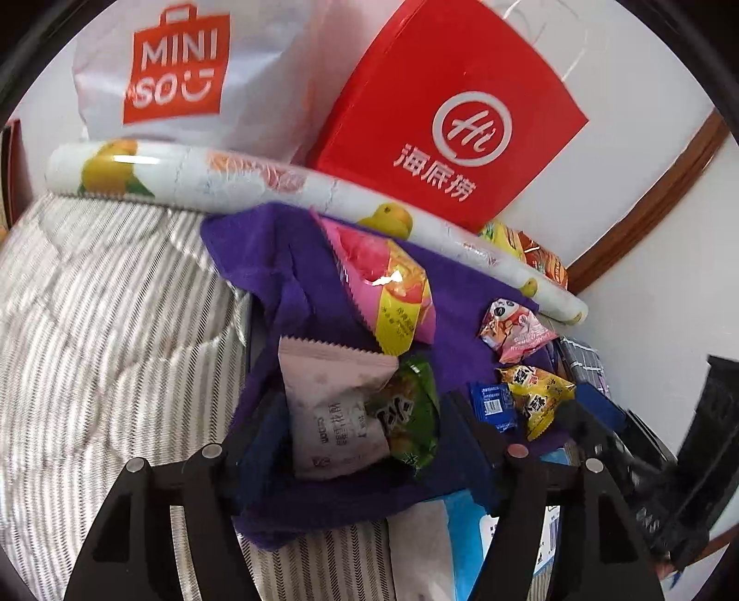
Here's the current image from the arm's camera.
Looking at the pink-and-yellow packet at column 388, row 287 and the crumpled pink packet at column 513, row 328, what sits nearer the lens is the pink-and-yellow packet.
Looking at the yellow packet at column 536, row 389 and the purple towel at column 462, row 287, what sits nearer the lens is the yellow packet.
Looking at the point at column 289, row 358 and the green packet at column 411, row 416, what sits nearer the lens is the point at column 289, row 358.
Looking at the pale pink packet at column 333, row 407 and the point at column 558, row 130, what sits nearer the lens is the pale pink packet at column 333, row 407.
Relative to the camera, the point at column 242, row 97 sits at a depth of 147 mm.
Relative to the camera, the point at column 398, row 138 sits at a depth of 228 mm.
